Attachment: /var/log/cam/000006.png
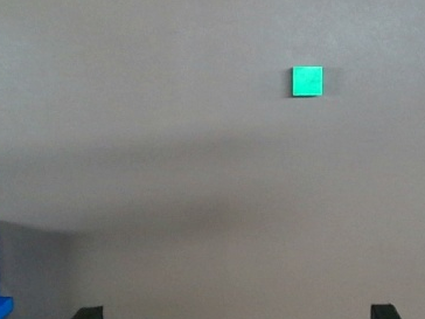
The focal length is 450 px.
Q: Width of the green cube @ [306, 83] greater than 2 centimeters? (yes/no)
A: yes
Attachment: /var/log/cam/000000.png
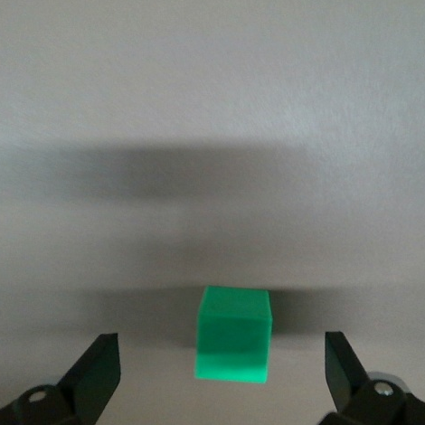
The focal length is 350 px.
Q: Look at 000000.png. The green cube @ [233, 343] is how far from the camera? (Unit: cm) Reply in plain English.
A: Around 16.3 centimeters.
